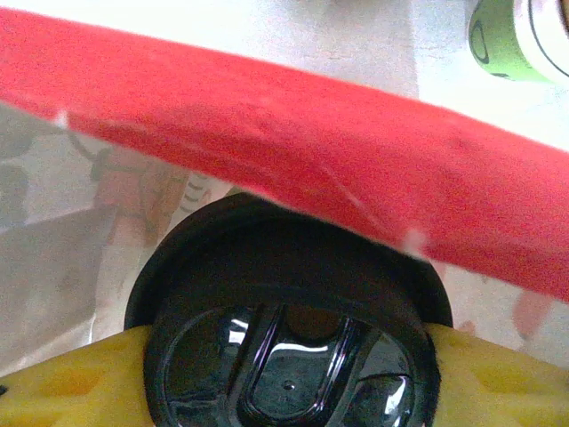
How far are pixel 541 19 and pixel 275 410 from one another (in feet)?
0.555

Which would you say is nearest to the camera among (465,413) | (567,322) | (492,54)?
(465,413)

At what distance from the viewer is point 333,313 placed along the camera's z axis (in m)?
0.075

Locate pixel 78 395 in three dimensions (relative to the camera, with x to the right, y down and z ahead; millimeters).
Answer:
(-37, 33, 64)

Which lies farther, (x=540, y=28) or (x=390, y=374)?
(x=540, y=28)

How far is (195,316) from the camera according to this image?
0.232 feet

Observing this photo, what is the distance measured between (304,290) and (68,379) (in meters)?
0.053

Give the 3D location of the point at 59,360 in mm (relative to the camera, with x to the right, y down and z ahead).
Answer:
(-46, 31, 72)

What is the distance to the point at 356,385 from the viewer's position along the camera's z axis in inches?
3.13

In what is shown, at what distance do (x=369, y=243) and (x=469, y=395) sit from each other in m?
0.036

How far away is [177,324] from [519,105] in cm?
28.3

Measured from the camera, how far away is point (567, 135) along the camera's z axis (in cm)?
25.2

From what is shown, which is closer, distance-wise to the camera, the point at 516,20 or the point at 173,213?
the point at 516,20

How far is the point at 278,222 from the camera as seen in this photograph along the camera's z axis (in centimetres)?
8.3

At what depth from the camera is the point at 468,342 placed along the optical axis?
0.078 m

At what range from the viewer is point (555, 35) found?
132mm

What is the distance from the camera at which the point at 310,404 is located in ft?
0.269
